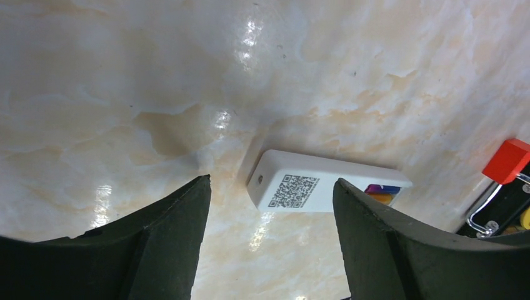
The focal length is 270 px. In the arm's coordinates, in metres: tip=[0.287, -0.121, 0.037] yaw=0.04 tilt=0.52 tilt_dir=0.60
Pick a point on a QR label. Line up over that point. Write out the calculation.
QR label: at (297, 185)
Going straight down, the gripper lands at: (258, 170)
Offset right in the picture ≈ 0.022 m
Offset up in the picture ≈ -0.012 m
Picture right, in the arm's axes = (cos(yaw), sin(yaw)) = (cos(0.04), sin(0.04)) = (0.999, 0.040)
Picture up, in the arm's axes = (-sin(yaw), cos(yaw)) = (-0.040, 0.999)
Move = offset right × picture right + offset up × picture up = 0.022 × (0.999, 0.040) + (-0.012) × (-0.040, 0.999) = (0.022, -0.011) m
Goal = tip + move = (0.287, -0.121) + (0.022, -0.011) = (0.309, -0.132) m
Length of the move = √(0.022² + (-0.011)²) = 0.025 m
Lined up already (within 0.02 m)? 0.025 ≥ 0.02, so no
